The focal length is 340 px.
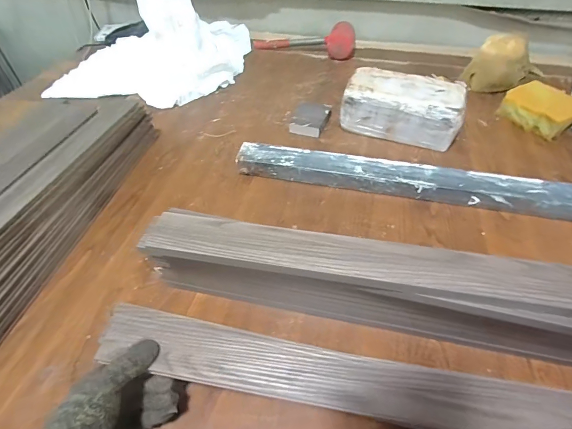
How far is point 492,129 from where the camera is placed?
0.76 m

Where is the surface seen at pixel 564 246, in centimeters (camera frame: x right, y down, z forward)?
(45.4, 5.2, 55.2)

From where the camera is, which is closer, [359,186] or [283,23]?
[359,186]

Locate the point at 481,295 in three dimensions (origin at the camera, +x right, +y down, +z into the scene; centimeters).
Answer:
(19.1, 7.9, 33.1)

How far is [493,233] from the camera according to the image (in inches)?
21.99

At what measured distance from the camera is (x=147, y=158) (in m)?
0.70

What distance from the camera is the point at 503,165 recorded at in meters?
0.67

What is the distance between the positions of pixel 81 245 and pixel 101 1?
1.15m

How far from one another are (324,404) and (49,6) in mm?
1611

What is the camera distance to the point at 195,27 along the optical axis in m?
0.91

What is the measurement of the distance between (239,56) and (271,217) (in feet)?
2.10

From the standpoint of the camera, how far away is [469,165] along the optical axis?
669 millimetres

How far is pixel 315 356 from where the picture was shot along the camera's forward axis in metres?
0.35

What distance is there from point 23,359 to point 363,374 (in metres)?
0.42

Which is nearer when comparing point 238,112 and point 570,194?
point 570,194

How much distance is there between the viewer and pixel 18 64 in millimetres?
1573

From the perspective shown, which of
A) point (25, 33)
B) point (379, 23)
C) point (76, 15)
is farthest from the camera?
point (25, 33)

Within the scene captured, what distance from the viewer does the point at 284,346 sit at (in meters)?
0.36

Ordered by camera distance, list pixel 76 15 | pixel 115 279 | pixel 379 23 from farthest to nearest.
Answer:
pixel 76 15 > pixel 379 23 > pixel 115 279

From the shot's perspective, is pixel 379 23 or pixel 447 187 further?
pixel 379 23

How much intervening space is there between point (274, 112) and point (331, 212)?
0.36 metres

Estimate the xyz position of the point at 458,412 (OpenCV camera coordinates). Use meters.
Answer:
(0.159, 0.183, 0.313)

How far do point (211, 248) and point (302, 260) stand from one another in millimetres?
100
